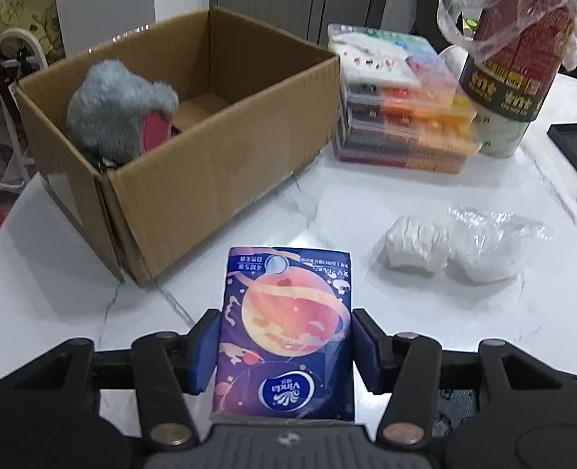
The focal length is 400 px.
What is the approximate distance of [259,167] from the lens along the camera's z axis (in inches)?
10.27

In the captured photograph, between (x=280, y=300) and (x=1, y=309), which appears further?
(x=1, y=309)

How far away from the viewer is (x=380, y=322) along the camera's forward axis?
25.3cm

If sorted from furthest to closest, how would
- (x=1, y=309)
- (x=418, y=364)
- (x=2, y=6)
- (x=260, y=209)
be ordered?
(x=2, y=6), (x=260, y=209), (x=1, y=309), (x=418, y=364)

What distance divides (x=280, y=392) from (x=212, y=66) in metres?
0.340

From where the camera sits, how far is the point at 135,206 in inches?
7.55

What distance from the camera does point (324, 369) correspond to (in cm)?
13.1

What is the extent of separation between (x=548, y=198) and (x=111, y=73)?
1.402ft

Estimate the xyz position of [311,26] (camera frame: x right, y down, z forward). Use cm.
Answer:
(10.9, -96.3, 166.5)

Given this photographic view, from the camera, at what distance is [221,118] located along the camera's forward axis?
0.688ft

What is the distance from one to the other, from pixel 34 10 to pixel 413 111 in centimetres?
91.4

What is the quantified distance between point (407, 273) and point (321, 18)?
1.695m

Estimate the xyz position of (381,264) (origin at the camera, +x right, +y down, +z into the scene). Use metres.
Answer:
(0.068, 0.022, 0.284)

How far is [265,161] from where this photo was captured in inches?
10.33

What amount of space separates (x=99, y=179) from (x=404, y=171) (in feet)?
0.890

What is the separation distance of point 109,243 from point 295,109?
0.147 metres

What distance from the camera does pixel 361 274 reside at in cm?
27.7

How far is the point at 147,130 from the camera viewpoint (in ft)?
0.852

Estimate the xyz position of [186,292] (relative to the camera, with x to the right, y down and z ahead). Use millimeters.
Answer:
(-67, 38, 253)

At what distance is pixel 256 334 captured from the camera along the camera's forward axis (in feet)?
0.448

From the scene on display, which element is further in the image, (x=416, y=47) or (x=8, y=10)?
(x=8, y=10)

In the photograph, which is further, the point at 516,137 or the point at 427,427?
the point at 516,137

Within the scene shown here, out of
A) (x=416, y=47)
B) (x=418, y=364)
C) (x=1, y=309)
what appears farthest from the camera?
(x=416, y=47)
